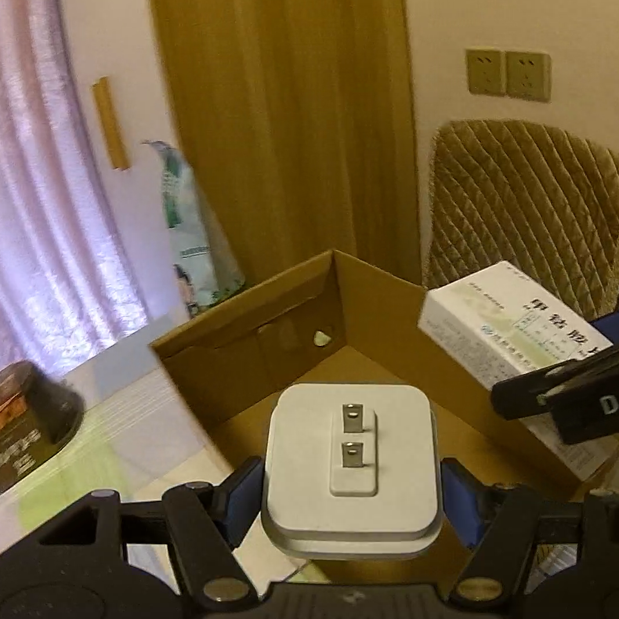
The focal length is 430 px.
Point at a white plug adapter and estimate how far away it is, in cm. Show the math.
Position in the image: (352, 486)
Edges: (265, 470), (438, 472)
Span in the image = √((438 - 265)² + (472 - 470)²) = 173 px
True span ≈ 5.5 cm
Depth = focal length · true span / span in the image = 430 · 5.5 / 173 = 13.7 cm
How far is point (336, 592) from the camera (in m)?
0.060
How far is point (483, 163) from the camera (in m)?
0.691
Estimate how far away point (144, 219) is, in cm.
87.9
